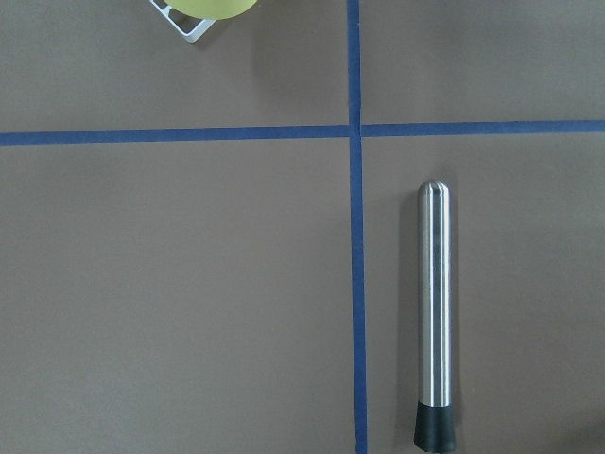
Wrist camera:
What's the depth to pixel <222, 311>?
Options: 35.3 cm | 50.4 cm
35.3 cm
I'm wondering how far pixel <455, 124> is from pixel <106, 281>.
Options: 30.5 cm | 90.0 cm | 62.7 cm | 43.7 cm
30.5 cm
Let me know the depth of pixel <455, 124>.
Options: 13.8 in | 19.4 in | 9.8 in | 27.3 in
13.8 in
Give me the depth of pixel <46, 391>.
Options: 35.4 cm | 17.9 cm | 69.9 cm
35.4 cm
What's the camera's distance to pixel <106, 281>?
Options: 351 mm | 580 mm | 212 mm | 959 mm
351 mm
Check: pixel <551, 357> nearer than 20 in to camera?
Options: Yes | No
Yes
